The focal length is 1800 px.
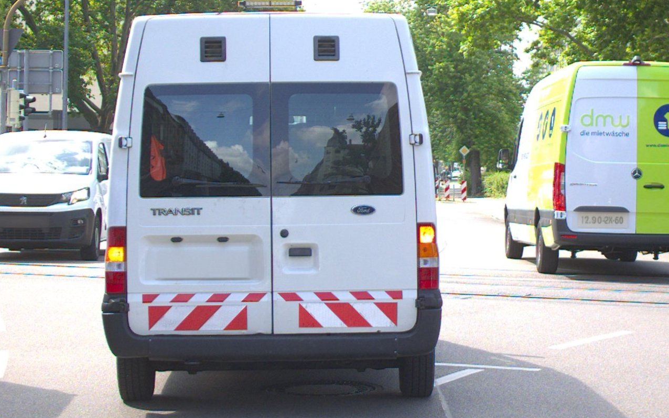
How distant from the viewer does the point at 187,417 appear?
10.4m

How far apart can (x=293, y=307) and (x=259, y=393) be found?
0.70 m

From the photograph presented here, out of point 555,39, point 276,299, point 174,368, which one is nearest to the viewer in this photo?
point 276,299

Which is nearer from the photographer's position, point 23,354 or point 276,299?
point 276,299

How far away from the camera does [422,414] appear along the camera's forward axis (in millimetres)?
10449

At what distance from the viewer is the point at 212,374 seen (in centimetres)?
1082

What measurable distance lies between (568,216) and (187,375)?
1097 cm

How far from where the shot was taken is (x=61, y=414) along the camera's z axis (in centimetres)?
1059

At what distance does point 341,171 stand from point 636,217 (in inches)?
353

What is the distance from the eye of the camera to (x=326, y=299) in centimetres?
1002

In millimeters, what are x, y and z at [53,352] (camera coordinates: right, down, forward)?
(-2139, 1083, 13721)

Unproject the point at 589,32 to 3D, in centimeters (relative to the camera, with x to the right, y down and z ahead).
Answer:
(942, -646, 6606)

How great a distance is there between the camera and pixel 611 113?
21.0 metres

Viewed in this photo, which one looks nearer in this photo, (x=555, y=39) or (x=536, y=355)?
(x=536, y=355)

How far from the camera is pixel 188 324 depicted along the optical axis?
10.0 m

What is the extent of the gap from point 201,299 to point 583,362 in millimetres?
3937

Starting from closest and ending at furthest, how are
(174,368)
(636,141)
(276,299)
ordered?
(276,299)
(174,368)
(636,141)

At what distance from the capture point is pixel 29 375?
1225cm

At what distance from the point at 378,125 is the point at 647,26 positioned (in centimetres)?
4776

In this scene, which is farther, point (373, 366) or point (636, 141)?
point (636, 141)

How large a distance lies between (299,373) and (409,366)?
2.17 feet

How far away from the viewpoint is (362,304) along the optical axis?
32.9 feet

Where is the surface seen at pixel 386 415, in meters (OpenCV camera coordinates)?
(0.30, 1.18, 10.34)
